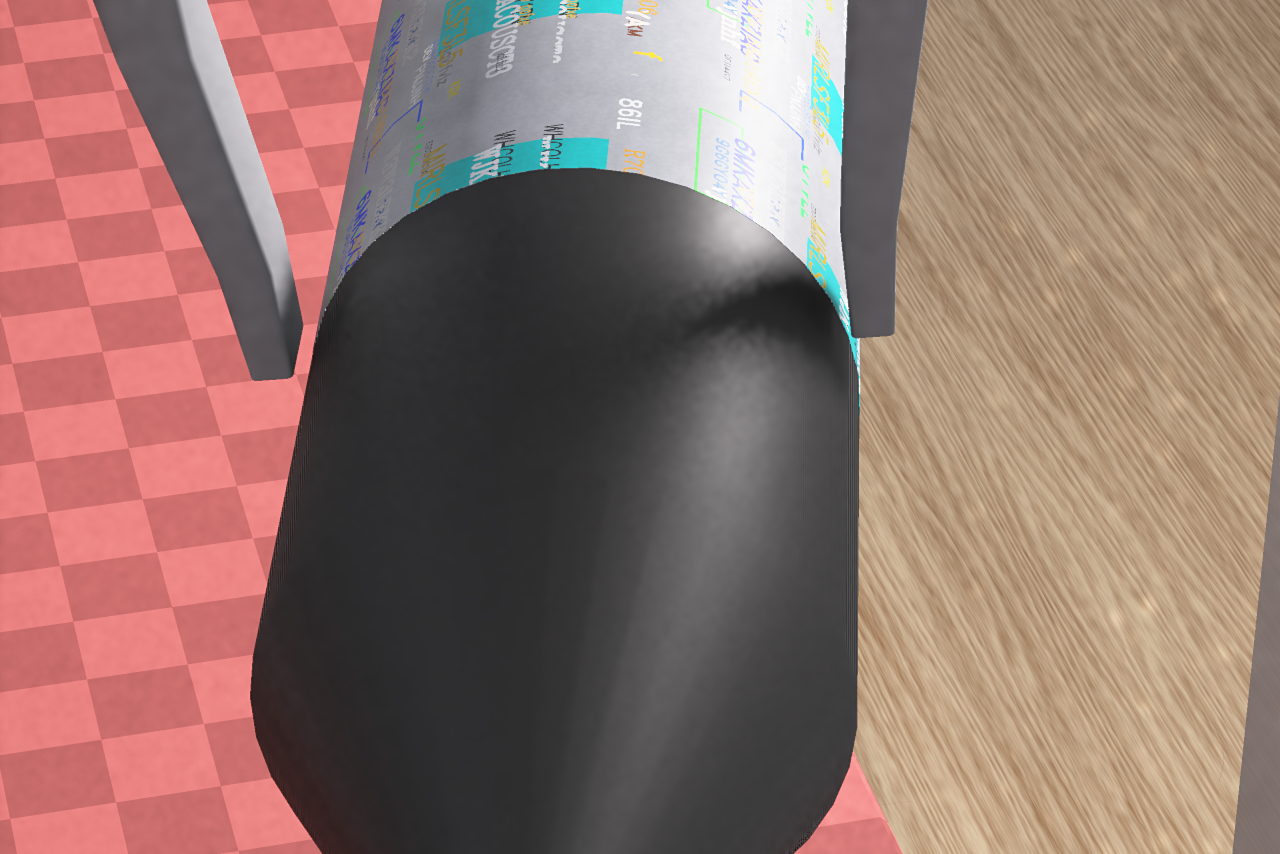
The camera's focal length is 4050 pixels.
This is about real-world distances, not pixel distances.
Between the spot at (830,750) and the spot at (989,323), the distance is 2047 millimeters.
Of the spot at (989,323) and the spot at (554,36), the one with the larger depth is the spot at (989,323).
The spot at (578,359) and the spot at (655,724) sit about 61 millimeters from each other.
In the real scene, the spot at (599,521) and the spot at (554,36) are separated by 125 millimeters, point to point.
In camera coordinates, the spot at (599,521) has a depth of 557 millimeters.
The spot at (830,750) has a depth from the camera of 578 millimeters.
